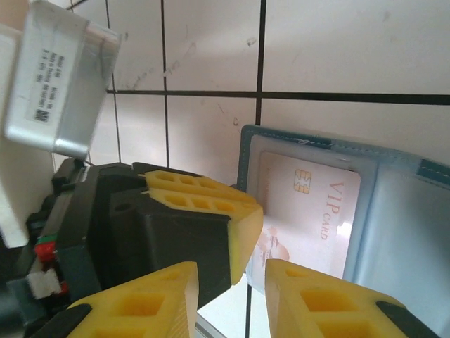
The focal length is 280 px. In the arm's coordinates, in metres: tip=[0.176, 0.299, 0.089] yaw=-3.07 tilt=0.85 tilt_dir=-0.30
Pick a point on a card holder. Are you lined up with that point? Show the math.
Card holder: pixel (397, 257)
Spot straight below the gripper: (330, 220)
Gap right in the picture ≈ 0.030 m
Gap up in the picture ≈ -0.012 m
Picture right, in the arm's axes = (cos(yaw), sin(yaw)) = (cos(-3.07), sin(-3.07)) = (-0.997, -0.072)
Picture up, in the arm's axes = (-sin(yaw), cos(yaw)) = (0.072, -0.997)
Move = gap right * picture right + gap up * picture up = 0.030 * (-0.997, -0.072) + (-0.012) * (0.072, -0.997) = (-0.031, 0.010) m
Target = tip + move = (0.176, 0.299) + (-0.031, 0.010) = (0.145, 0.309) m
Distance to move = sqrt((-0.031)^2 + 0.010^2) = 0.033 m
Lined up (within 0.02 m)? 0.033 >= 0.02, so no
